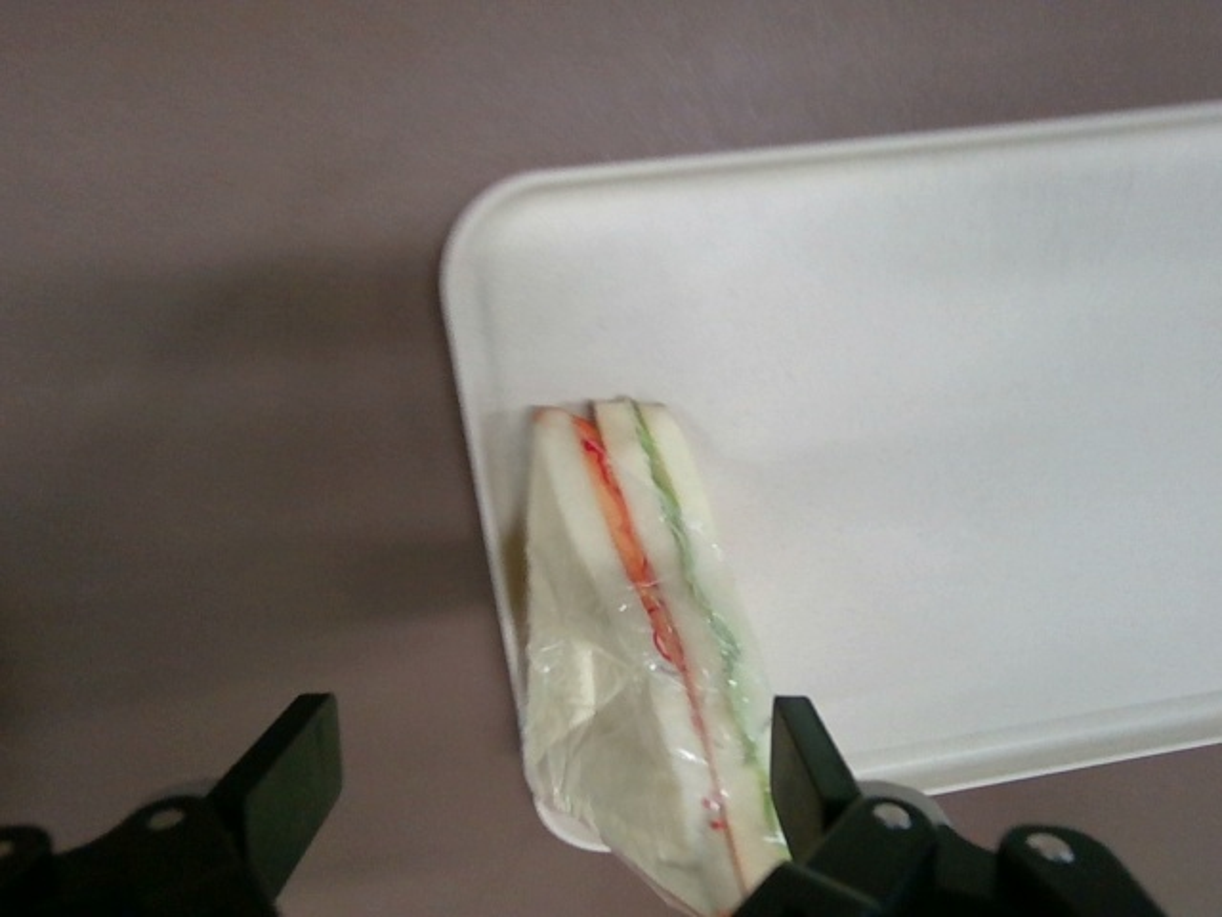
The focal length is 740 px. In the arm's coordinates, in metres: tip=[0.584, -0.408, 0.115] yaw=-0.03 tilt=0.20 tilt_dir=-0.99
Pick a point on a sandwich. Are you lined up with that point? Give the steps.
Sandwich: pixel (640, 633)
Going straight down, the gripper lands at: (547, 538)
Gap right in the picture ≈ 0.024 m
Gap up in the picture ≈ -0.012 m
Picture right, in the arm's axes = (cos(yaw), sin(yaw)) = (cos(-0.03), sin(-0.03)) = (1.000, -0.030)
Picture up, in the arm's axes = (-sin(yaw), cos(yaw)) = (0.030, 1.000)
Move = gap right × picture right + gap up × picture up = 0.024 × (1.000, -0.030) + (-0.012) × (0.030, 1.000) = (0.024, -0.013) m
Goal = tip + move = (0.584, -0.408) + (0.024, -0.013) = (0.608, -0.421) m
Length of the move = √(0.024² + (-0.013)²) = 0.027 m
Lined up (within 0.02 m)? 0.027 ≥ 0.02, so no
